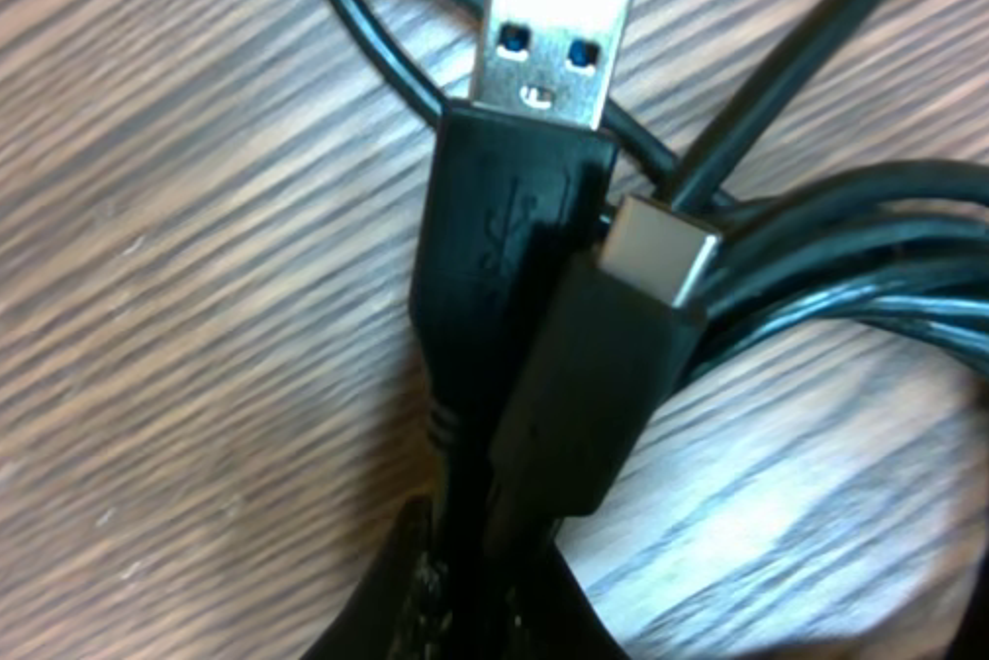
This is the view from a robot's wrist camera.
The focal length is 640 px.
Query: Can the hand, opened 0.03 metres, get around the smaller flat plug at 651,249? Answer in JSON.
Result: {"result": true}
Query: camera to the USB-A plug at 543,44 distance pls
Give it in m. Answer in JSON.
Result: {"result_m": 0.064}
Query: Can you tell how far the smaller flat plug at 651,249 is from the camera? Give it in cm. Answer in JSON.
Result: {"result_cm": 6.0}
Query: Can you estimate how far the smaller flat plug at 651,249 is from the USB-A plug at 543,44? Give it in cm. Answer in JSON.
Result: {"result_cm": 2.4}
